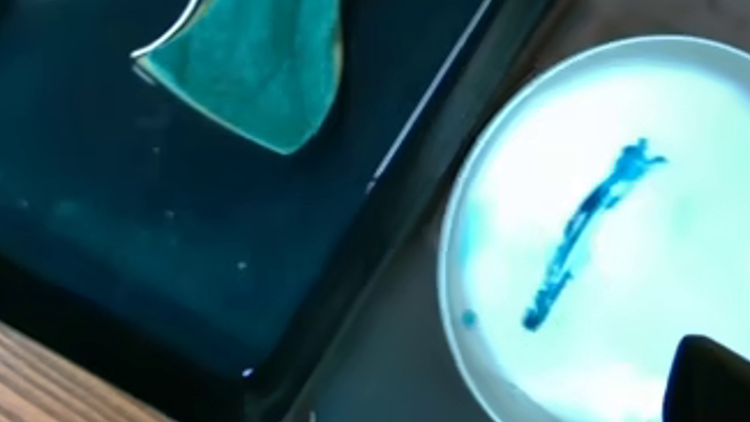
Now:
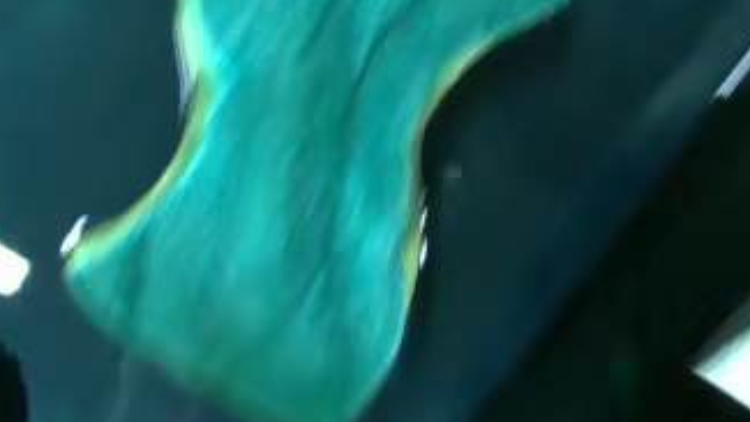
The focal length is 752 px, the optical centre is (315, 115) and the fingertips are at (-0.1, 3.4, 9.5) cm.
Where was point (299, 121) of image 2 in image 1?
out of view
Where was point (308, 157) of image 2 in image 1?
out of view
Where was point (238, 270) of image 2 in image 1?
[243, 51]
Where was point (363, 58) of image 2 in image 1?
out of view
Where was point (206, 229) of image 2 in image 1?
[225, 28]
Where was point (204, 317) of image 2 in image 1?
[222, 79]
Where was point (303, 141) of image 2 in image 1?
out of view
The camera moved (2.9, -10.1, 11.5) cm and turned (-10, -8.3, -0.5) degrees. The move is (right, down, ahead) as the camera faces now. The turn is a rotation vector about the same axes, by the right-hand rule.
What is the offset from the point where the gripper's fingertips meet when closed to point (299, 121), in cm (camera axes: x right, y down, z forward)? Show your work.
Match in image 1: out of view, so can't triangulate
Depth ≈ 14.2 cm
Right of the camera = (x − centre x) × depth ÷ focal length = (299 − 315) × 14.2 ÷ 752 = -0.3 cm
Down from the camera = (y − centre y) × depth ÷ focal length = (121 − 115) × 14.2 ÷ 752 = 0.1 cm
From the fingertips = (right, down, depth) − fingertips = (-0.3, 0.1, 14.2) − (-0.1, 3.4, 9.5) = (-0.2, -3.3, 4.7) cm
Would the fingertips close on that exact spot? no
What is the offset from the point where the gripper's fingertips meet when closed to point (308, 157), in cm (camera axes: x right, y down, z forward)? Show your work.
Match in image 1: out of view, so can't triangulate
Depth ≈ 14.4 cm
Right of the camera = (x − centre x) × depth ÷ focal length = (308 − 315) × 14.4 ÷ 752 = -0.1 cm
Down from the camera = (y − centre y) × depth ÷ focal length = (157 − 115) × 14.4 ÷ 752 = 0.8 cm
From the fingertips = (right, down, depth) − fingertips = (-0.1, 0.8, 14.4) − (-0.1, 3.4, 9.5) = (0.0, -2.6, 4.9) cm
Would the fingertips close on that exact spot? no
